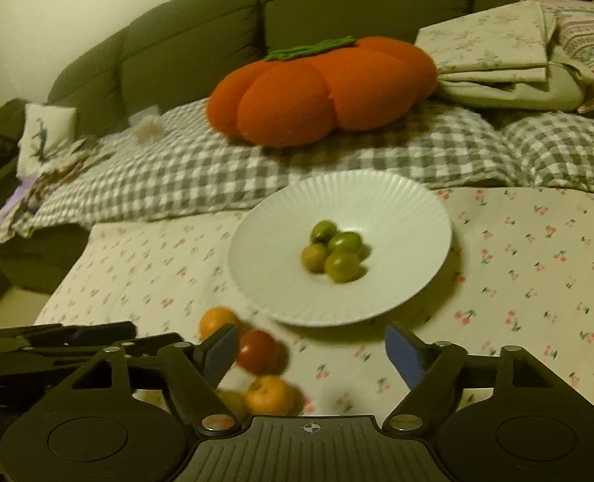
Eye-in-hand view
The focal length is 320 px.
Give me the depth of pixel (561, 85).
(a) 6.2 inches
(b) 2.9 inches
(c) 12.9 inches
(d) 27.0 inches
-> c
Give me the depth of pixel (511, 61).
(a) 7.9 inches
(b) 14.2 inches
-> b
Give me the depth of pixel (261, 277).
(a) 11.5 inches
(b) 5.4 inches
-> a
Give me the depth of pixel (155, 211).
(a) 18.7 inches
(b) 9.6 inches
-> a
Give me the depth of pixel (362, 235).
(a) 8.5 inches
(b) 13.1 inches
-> b
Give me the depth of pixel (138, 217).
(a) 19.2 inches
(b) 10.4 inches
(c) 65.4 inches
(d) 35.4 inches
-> a
